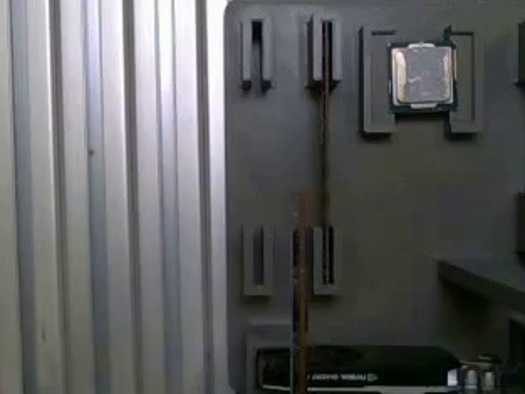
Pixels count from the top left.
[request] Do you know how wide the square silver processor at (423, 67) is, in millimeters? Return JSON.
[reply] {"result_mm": 33}
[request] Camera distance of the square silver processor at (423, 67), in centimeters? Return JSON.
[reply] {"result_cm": 34.6}
